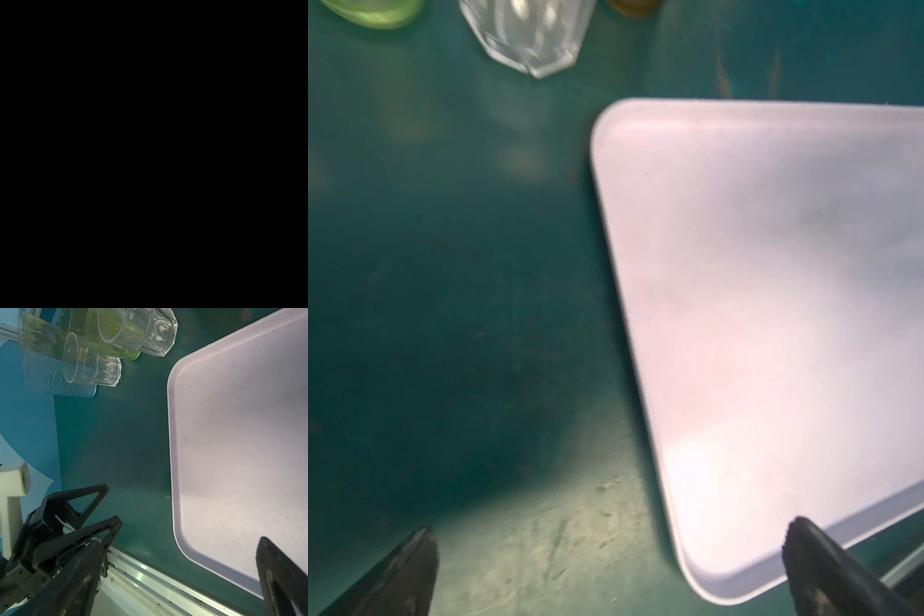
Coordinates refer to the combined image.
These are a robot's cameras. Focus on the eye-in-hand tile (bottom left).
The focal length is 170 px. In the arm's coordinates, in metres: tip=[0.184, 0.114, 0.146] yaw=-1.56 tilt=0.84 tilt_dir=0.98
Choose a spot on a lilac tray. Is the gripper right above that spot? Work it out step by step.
Lilac tray: pixel (301, 441)
Going straight down, the gripper lands at: (255, 493)
Offset right in the picture ≈ 0.042 m
Offset up in the picture ≈ 0.054 m
Picture right, in the arm's axes = (cos(yaw), sin(yaw)) = (cos(-1.56), sin(-1.56)) = (0.011, -1.000)
Picture up, in the arm's axes = (-sin(yaw), cos(yaw)) = (1.000, 0.011)
Move = offset right × picture right + offset up × picture up = 0.042 × (0.011, -1.000) + 0.054 × (1.000, 0.011) = (0.054, -0.041) m
New position = tip + move = (0.184, 0.114) + (0.054, -0.041) = (0.238, 0.073) m
Length of the move = √(0.054² + (-0.041)²) = 0.068 m
Lined up (within 0.02 m)? 0.068 ≥ 0.02, so no
